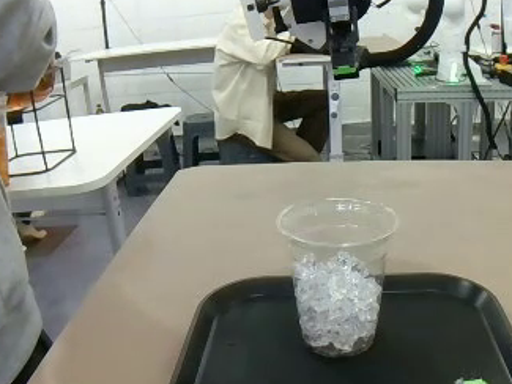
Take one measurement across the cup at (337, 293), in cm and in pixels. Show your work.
Real size ≈ 12.6 cm
Edge pixels: (337, 199), (337, 356)
Apparent size = 356 - 199 = 157 px
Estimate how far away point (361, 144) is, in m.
3.22
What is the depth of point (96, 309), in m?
0.53
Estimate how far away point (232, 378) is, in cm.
42.7
